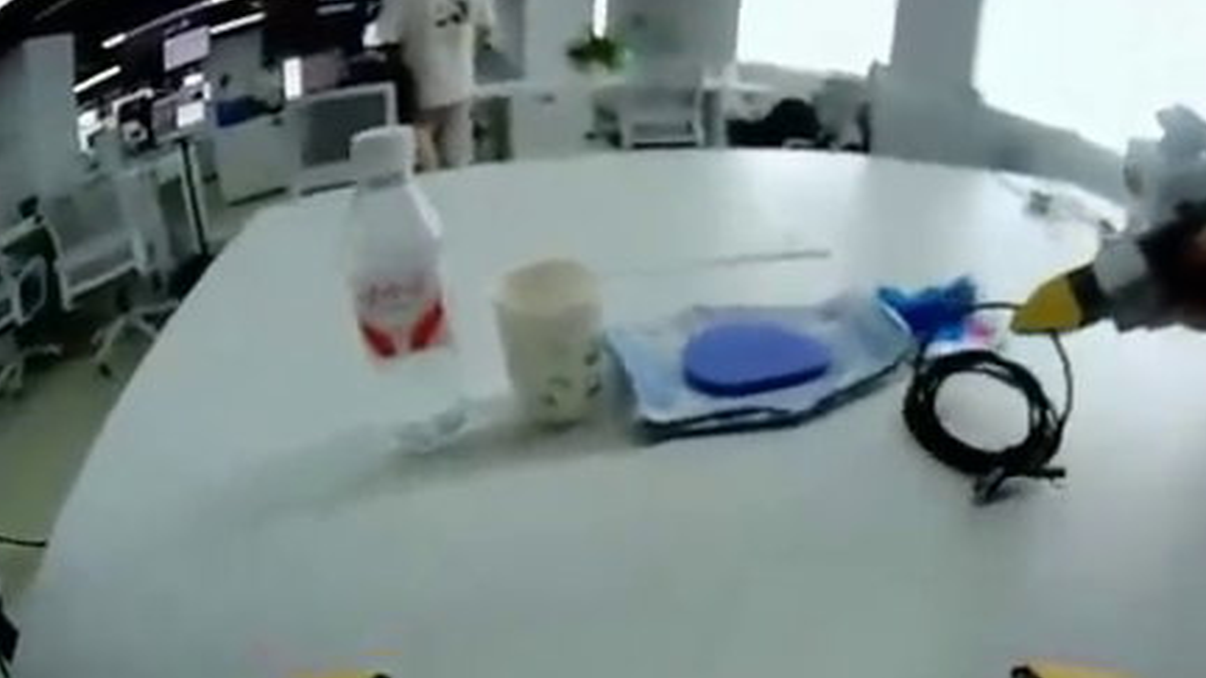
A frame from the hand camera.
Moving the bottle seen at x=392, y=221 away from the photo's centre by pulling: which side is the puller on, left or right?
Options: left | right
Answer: left
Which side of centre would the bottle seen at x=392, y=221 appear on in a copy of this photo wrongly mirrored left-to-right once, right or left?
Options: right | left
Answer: right
